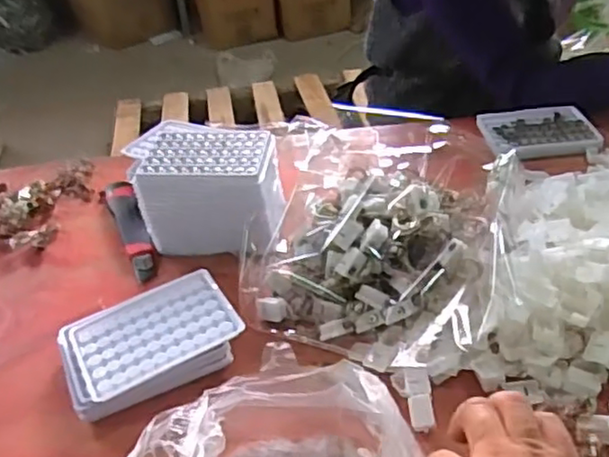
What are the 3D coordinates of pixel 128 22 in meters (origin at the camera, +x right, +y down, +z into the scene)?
(-0.706, -0.826, 2.598)

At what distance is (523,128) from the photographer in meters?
0.812

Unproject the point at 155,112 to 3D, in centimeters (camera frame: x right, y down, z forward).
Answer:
(-45.5, -35.2, 197.9)

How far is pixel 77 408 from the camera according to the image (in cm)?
50.8

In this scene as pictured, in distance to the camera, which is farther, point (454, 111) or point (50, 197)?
point (454, 111)

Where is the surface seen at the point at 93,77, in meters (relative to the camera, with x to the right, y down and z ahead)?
(-0.752, -0.536, 2.309)

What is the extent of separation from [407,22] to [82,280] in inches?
25.96

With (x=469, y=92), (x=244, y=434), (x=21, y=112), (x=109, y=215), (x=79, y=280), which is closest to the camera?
(x=244, y=434)

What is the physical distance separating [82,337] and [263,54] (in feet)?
6.302

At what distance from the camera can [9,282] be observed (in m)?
0.680

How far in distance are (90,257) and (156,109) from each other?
4.501 ft

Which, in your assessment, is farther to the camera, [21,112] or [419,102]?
[21,112]

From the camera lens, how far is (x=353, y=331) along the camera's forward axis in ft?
1.868

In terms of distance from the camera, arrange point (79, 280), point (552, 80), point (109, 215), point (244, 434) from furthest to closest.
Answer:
point (552, 80) > point (109, 215) > point (79, 280) > point (244, 434)

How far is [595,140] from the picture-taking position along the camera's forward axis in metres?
0.778

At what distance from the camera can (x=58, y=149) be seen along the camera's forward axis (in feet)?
6.362

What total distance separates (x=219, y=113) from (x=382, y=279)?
4.498ft

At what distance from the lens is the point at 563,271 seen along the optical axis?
0.540 metres

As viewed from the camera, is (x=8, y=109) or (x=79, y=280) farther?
(x=8, y=109)

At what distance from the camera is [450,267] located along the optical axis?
0.568 metres

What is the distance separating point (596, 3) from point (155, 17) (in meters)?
1.631

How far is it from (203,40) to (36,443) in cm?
237.2

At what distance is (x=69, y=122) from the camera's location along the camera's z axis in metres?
2.013
